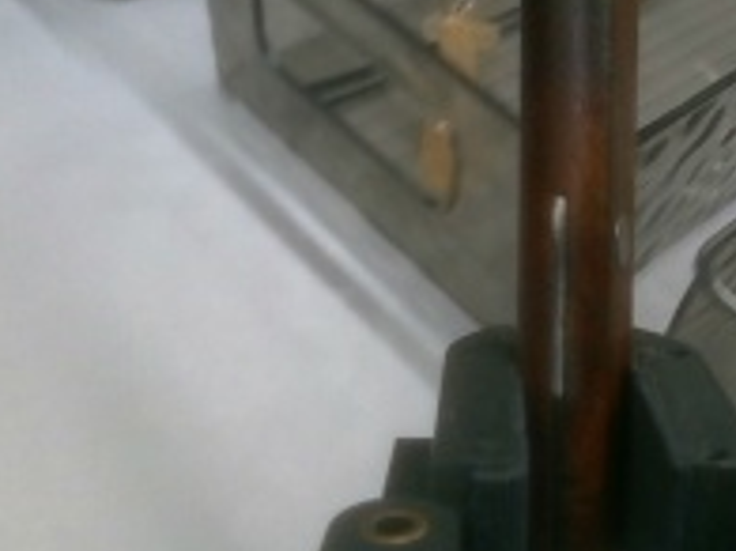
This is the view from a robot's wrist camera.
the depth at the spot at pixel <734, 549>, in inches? 2.6
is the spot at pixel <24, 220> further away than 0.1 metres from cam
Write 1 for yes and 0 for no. 1
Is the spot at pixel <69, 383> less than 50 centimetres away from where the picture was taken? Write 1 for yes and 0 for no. 1
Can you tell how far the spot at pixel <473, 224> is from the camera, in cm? 21.0
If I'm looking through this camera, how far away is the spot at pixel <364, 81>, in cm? 25.6
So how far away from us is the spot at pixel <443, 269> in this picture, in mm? 235
